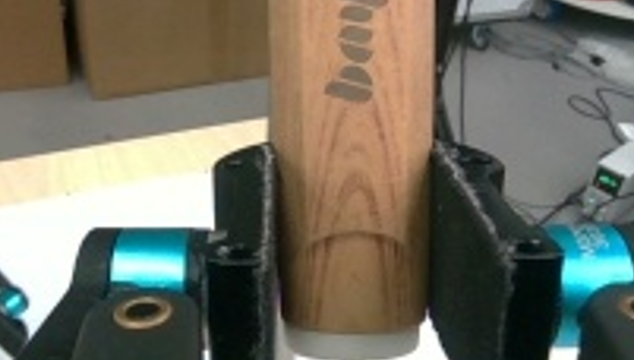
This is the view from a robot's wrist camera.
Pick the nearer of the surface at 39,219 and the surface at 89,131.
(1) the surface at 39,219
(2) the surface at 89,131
(1) the surface at 39,219
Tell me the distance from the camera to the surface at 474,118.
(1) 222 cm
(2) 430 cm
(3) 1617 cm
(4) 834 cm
(1) 222 cm
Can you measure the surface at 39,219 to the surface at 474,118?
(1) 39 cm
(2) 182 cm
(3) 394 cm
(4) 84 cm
(2) 182 cm
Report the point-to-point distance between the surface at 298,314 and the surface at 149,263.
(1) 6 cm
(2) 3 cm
(2) 3 cm
